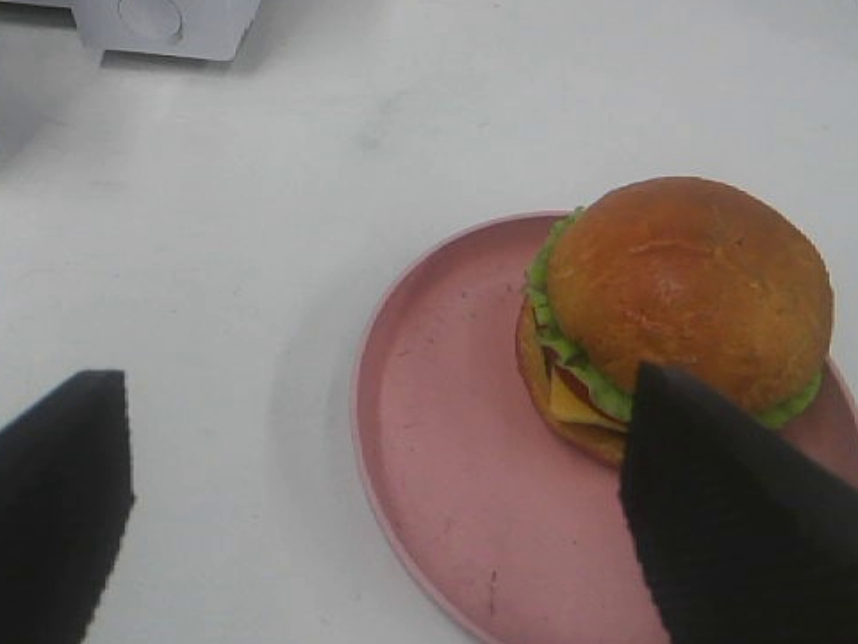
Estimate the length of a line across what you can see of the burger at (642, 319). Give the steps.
Real size ≈ 12.1 cm
Edge pixels: (518, 348), (828, 277)
Size in the image = √((828 - 518)² + (348 - 277)²) = 318 px
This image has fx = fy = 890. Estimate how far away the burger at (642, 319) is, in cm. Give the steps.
Depth = focal length × real size / size in the image = 890 × 12.1 / 318 = 33.9 cm
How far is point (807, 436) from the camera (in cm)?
37.2
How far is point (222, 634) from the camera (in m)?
0.335
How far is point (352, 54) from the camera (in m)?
0.562
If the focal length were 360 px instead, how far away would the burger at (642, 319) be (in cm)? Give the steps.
Depth = focal length × real size / size in the image = 360 × 12.1 / 318 = 13.7 cm
